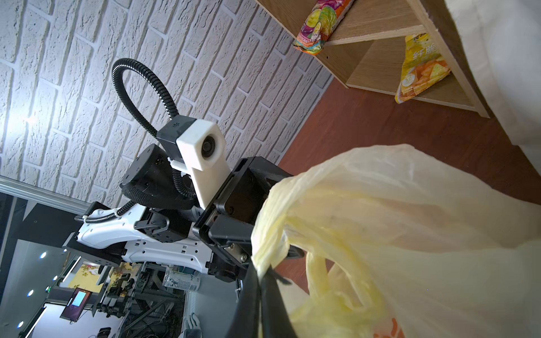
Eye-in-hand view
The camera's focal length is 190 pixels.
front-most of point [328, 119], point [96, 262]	point [96, 262]
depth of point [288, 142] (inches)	30
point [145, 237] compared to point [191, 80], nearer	point [145, 237]
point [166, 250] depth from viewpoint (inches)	17
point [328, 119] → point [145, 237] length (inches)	20
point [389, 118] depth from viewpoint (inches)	15
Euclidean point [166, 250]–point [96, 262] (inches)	6
